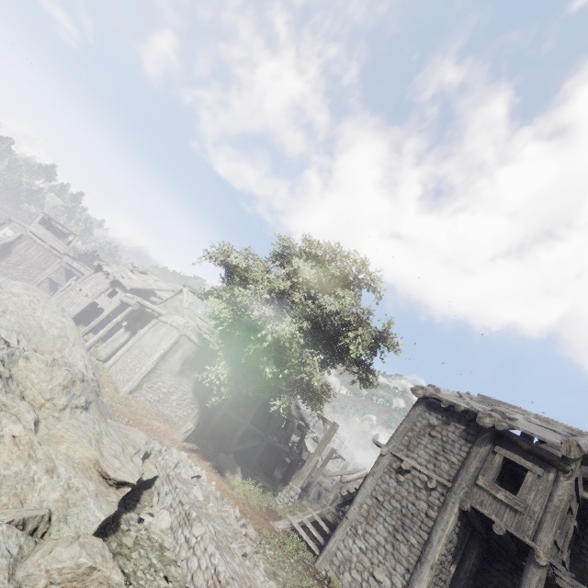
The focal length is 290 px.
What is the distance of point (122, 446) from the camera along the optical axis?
8398 millimetres

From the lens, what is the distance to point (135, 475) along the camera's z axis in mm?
7379

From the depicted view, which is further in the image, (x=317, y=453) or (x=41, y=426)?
(x=317, y=453)

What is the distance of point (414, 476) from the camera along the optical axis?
10.9 meters

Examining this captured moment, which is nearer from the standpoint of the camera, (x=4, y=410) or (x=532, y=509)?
(x=4, y=410)

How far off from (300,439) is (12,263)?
40770 millimetres

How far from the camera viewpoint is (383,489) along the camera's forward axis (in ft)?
36.3

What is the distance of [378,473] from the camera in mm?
11438

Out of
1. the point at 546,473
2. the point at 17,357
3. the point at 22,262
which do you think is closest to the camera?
the point at 17,357

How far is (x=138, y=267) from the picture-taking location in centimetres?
3638

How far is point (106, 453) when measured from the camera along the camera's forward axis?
7.29m

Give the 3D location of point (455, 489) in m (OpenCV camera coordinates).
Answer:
(5.43, 6.58, 9.91)

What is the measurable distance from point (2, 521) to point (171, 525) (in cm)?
403

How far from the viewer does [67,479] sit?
5.89 meters

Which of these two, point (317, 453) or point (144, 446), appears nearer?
point (144, 446)

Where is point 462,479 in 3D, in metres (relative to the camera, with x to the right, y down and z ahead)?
(5.74, 6.31, 10.02)

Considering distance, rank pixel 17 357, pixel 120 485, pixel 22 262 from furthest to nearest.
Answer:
pixel 22 262 → pixel 17 357 → pixel 120 485

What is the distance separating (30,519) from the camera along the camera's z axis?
5113 mm

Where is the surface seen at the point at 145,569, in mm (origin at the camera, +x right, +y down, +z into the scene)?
(-3056, 5667, 6055)

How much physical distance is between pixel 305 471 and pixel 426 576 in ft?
22.2

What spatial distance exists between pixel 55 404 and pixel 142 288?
23.8 meters

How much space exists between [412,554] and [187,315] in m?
17.7

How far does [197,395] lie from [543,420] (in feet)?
65.3
